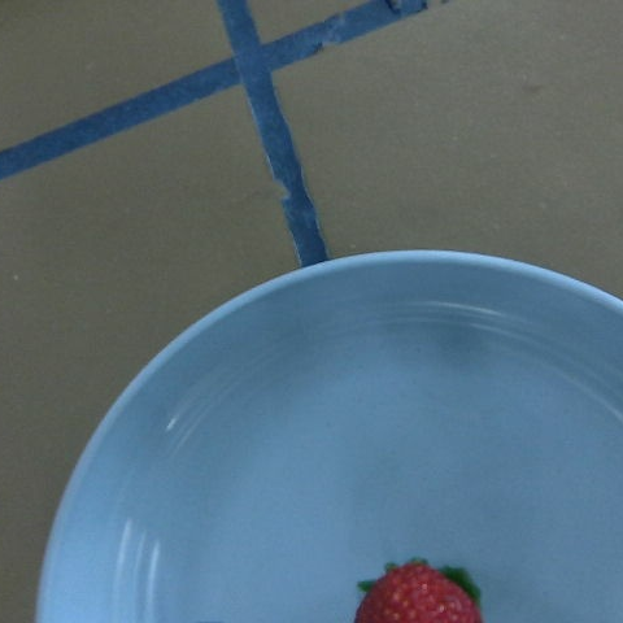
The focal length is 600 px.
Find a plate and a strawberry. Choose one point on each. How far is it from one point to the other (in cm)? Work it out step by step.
Plate: pixel (480, 414), depth ≈ 16.7 cm
Strawberry: pixel (414, 593), depth ≈ 15.8 cm
Offset across the image ≈ 5.0 cm
Depth offset = 16.7 - 15.8 = 0.9 cm
Straight-line distance = √(offset across the image² + depth offset²) = √(5.0² + 0.9²) = 5.1 cm
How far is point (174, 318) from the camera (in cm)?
19.0
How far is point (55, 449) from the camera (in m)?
0.191
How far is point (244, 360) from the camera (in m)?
0.168
